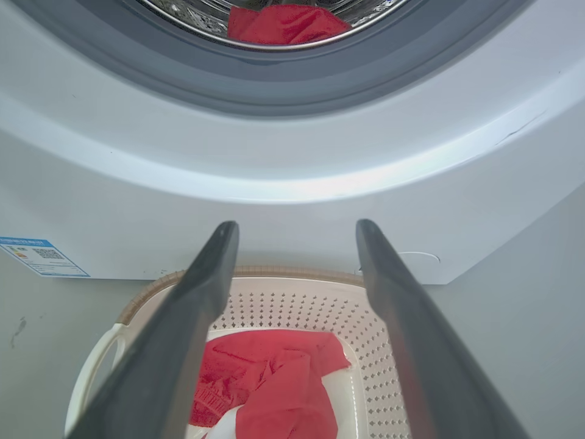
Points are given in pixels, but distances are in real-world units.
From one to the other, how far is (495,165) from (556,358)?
1.351ft

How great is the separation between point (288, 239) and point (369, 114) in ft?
0.54

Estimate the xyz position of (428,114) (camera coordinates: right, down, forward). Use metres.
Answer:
(0.104, -0.080, 0.224)

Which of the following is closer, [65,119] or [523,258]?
[65,119]

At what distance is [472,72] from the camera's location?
0.20m

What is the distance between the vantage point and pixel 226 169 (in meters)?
0.27

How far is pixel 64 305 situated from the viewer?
438 millimetres

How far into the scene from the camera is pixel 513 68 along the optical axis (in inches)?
7.51

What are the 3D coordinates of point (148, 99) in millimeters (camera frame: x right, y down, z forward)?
(-103, -86, 214)

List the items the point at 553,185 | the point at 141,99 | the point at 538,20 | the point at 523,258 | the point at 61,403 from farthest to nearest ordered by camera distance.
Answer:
the point at 523,258, the point at 61,403, the point at 553,185, the point at 141,99, the point at 538,20

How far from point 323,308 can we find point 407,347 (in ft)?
1.06

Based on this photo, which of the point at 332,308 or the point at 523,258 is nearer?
the point at 332,308

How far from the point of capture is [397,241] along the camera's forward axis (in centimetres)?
34.7

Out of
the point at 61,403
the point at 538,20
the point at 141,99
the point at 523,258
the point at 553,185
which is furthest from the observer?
the point at 523,258

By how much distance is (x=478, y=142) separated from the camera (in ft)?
0.75

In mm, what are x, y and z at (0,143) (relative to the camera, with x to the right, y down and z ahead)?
(-218, -57, 221)

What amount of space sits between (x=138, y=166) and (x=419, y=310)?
256 millimetres

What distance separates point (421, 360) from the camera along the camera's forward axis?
2.46 inches

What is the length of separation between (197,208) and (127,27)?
0.15 metres

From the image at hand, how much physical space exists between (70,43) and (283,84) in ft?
0.44

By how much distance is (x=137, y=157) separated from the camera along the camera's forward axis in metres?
0.26

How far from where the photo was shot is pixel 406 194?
0.891ft

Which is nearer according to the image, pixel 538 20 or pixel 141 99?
pixel 538 20
